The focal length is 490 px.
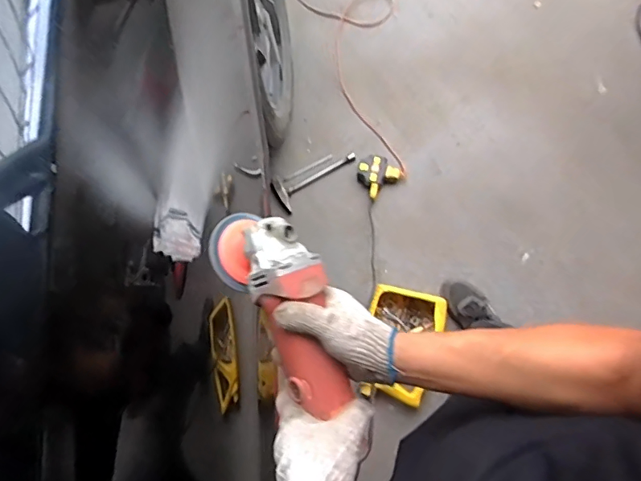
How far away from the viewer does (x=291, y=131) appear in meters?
1.54

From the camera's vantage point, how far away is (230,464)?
2.582 ft

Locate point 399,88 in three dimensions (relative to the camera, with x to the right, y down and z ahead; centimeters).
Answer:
(25.1, -48.5, 155.3)

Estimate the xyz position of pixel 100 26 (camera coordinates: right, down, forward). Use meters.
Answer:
(-0.198, -0.193, 0.438)

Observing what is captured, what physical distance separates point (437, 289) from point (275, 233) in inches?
38.38

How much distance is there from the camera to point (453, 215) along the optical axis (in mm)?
1453

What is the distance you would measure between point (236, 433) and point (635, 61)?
1595 millimetres

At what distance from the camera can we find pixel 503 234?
143.1cm

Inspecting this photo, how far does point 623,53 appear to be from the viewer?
1.53 meters

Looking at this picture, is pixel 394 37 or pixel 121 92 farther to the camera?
pixel 394 37

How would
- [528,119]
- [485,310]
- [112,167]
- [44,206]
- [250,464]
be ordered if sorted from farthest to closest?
[528,119], [485,310], [250,464], [112,167], [44,206]

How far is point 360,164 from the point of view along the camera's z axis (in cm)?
147.1

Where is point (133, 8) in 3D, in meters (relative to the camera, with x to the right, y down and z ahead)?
(-0.183, -0.227, 0.477)

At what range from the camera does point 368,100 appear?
1546 mm

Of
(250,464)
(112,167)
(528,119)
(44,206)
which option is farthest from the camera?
(528,119)

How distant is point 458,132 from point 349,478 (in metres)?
1.26

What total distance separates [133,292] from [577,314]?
4.102ft

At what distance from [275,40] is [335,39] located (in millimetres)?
265

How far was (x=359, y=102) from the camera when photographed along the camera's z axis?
1546 mm

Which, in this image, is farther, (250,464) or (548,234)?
(548,234)

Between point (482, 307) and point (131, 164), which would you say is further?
point (482, 307)

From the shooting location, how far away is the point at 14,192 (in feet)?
1.14

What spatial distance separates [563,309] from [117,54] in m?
1.30
